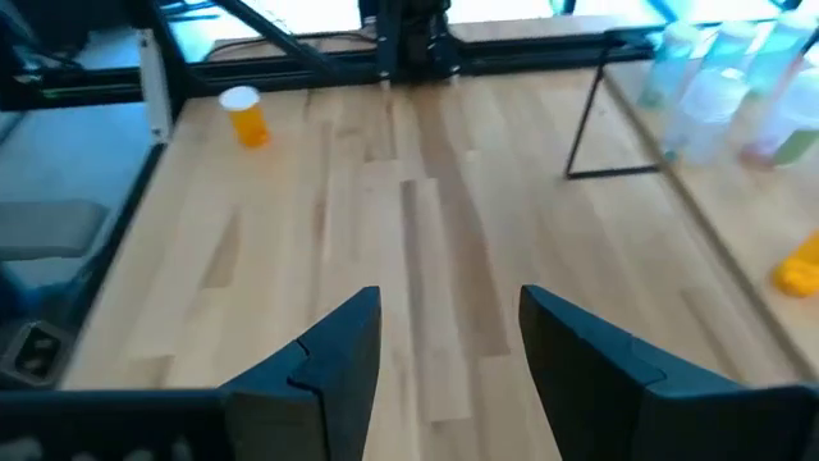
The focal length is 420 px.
If the gripper picked up the orange bottle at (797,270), would it bring it closer to the camera or farther from the camera to place it at the white cap at (681,33)?
=> farther
Tell me: right or left, which direction moves the gripper away from the white cap at (681,33)?
=> left
is the orange bottle right of the gripper? (Y/N)
=> Y
Tell me whether the white cap at (681,33) needs to go down or up in the image to reach the orange bottle.
=> down
